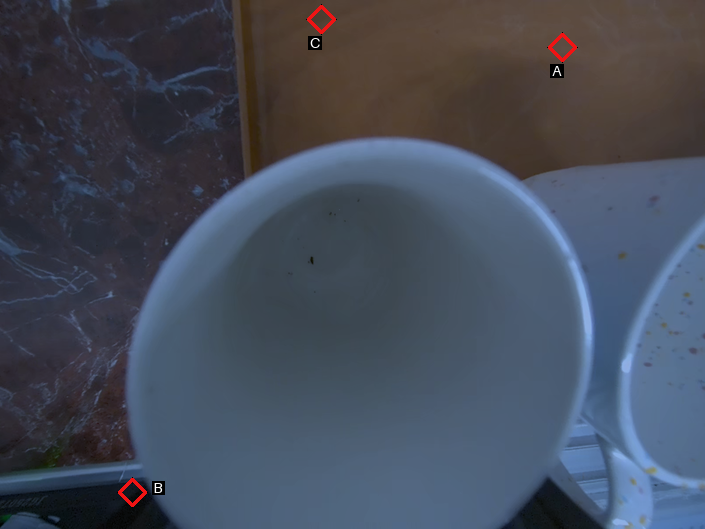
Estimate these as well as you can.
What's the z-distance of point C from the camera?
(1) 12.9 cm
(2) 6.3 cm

(1) 12.9 cm

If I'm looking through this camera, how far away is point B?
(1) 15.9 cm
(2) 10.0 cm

(1) 15.9 cm

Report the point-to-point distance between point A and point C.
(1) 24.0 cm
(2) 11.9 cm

(2) 11.9 cm

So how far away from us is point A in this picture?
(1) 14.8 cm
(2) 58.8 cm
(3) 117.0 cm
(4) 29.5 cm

(1) 14.8 cm

